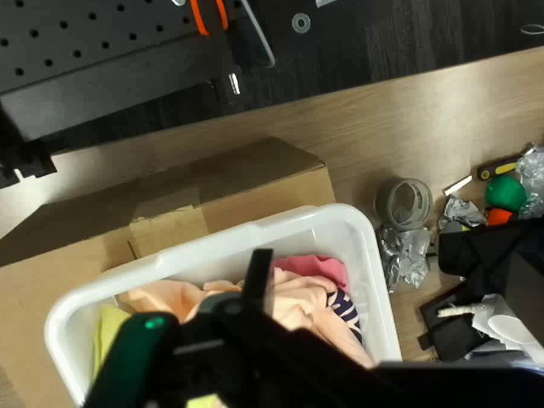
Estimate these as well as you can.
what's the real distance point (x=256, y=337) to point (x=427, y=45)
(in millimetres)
1577 millimetres
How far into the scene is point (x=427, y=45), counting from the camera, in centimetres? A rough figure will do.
147 centimetres
